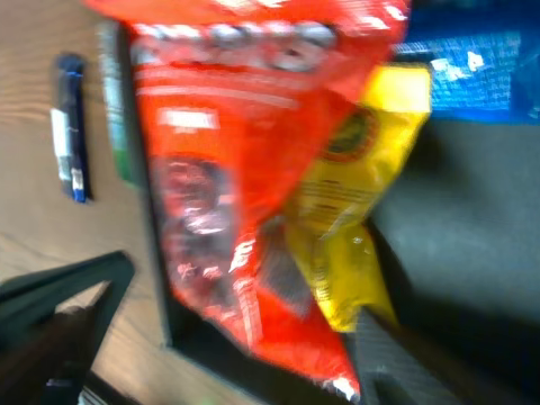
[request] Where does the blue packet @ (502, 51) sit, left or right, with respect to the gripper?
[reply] Pretty sure it's right.
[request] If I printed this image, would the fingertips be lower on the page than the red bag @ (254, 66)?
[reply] Yes.
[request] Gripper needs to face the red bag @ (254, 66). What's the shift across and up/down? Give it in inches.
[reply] I'd say 0.5 inches to the right and 2.4 inches up.
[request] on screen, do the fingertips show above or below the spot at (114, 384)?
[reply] The fingertips appear above the spot at (114, 384) in the image.
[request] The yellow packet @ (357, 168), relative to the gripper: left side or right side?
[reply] I'd say right.
